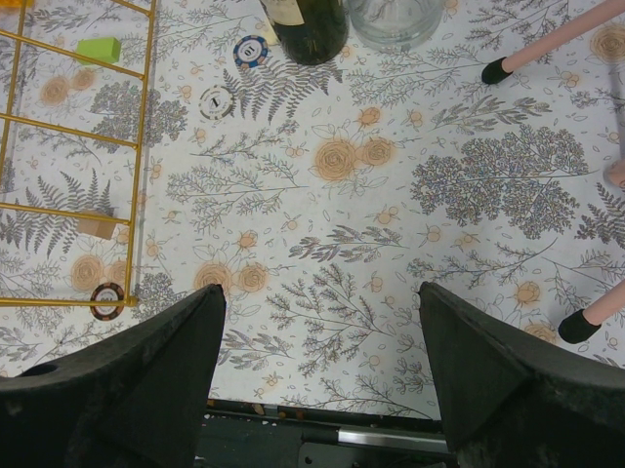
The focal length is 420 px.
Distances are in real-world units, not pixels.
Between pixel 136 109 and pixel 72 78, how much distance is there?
107mm

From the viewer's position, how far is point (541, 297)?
35.1cm

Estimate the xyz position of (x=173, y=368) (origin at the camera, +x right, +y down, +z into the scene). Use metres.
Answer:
(-0.033, 0.032, 0.100)

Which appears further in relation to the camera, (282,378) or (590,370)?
(282,378)

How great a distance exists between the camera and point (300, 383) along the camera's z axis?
38.0 cm

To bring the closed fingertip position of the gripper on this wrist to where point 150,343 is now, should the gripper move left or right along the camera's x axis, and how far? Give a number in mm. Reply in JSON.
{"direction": "left", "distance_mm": 38}

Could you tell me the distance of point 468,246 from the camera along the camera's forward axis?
0.373 meters

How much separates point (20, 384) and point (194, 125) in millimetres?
437

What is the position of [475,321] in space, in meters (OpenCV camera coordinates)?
(0.040, 0.021, 0.101)

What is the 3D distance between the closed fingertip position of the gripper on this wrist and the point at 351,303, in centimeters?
24.3

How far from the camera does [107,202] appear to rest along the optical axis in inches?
18.49

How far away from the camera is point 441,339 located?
12.1 centimetres

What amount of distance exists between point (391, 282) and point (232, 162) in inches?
8.07

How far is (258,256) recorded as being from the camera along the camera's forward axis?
0.416 m

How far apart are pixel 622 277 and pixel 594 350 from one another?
0.215ft

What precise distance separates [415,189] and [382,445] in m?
0.228

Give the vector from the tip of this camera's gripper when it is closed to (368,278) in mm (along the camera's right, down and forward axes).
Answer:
(49, 21, 238)

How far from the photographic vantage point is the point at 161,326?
0.101m

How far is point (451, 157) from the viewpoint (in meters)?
0.394

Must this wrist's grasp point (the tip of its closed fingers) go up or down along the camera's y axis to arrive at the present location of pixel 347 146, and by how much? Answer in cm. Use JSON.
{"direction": "up", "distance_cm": 10.7}

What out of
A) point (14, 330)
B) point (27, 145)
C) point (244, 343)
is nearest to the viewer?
point (244, 343)

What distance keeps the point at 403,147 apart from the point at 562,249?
16.7 centimetres

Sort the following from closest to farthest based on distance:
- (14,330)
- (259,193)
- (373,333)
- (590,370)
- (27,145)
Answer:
(590,370) → (373,333) → (259,193) → (14,330) → (27,145)

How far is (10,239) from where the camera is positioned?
1.602 feet

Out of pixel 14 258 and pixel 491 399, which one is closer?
pixel 491 399

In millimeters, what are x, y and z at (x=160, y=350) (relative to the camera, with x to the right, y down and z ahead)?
(-33, 26, 93)

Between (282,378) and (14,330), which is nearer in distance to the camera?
(282,378)
